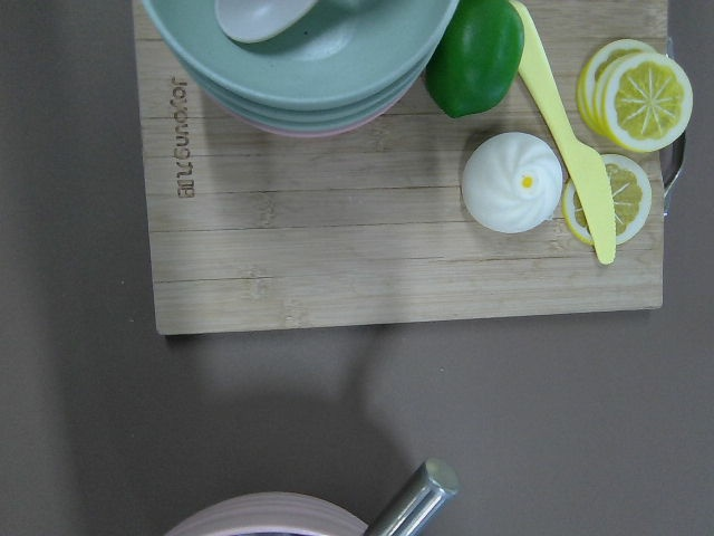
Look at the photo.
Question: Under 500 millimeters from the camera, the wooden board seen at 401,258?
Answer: yes

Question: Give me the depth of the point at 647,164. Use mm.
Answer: 333 millimeters

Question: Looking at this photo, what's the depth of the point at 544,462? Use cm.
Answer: 36.5 centimeters

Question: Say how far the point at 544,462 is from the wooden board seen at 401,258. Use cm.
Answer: 18.3 centimeters

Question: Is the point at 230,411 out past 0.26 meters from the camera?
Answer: yes

